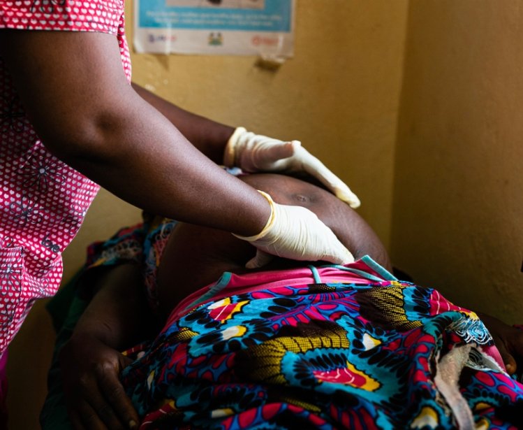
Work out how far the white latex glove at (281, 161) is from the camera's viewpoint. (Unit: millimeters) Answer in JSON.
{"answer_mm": 1140}
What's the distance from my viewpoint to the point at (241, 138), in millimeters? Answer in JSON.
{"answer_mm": 1183}
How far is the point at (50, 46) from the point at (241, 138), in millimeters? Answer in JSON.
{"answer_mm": 464}
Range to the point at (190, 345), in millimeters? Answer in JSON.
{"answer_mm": 829}
